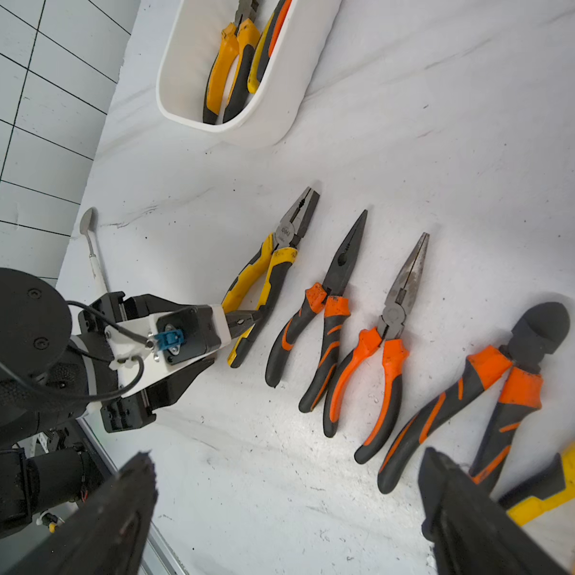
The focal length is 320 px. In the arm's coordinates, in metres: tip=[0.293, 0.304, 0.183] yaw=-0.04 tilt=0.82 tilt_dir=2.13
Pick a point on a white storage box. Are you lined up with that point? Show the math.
White storage box: pixel (185, 65)
Going straight down, the gripper lands at: (410, 401)
Error right in the image ≈ -0.208 m
Error up in the image ≈ 0.326 m
Image right, in the arm's axes = (cos(yaw), sin(yaw)) = (cos(-0.04), sin(-0.04)) = (0.999, -0.040)
Image up, in the arm's axes = (-sin(yaw), cos(yaw)) = (0.040, 0.999)
Move = error right × image right + error up × image up = -0.208 × (0.999, -0.040) + 0.326 × (0.040, 0.999) = (-0.195, 0.334) m
Target = tip + move = (0.293, 0.304) + (-0.195, 0.334) = (0.098, 0.638) m
Distance to move = √((-0.195)² + 0.334²) = 0.387 m
Lined up (within 0.02 m)? 0.387 ≥ 0.02, so no
